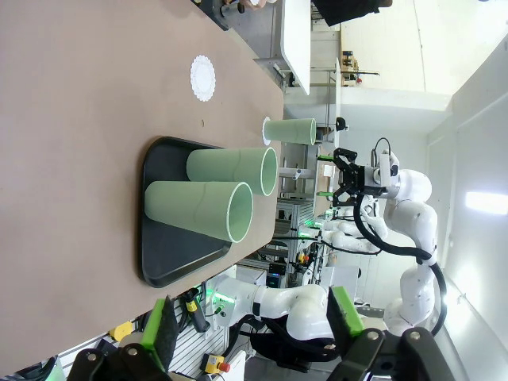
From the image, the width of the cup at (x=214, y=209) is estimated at 7 cm.
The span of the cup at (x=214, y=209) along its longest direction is 17 cm.
